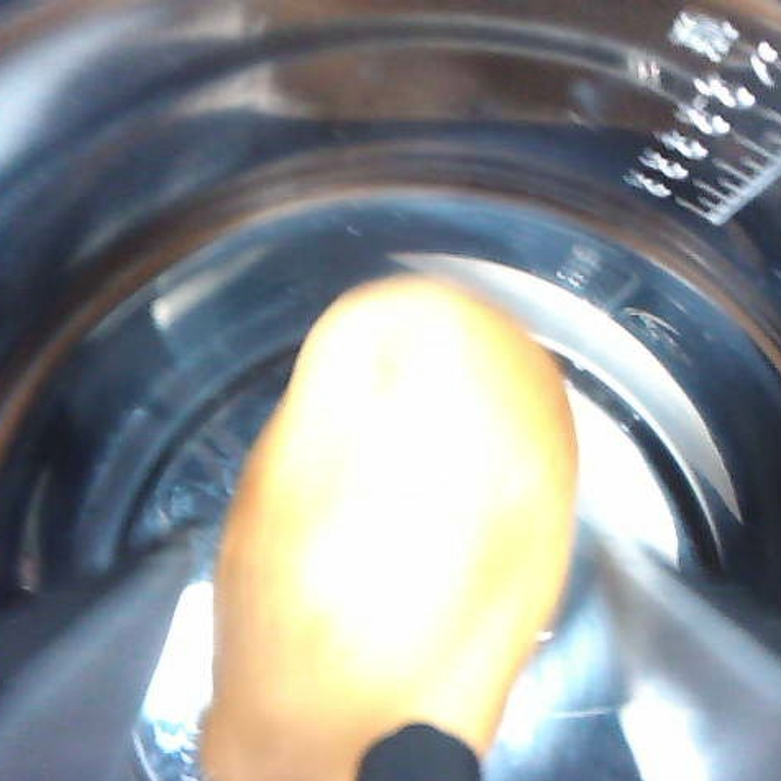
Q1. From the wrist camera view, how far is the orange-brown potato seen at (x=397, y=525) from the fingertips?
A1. 0.014m

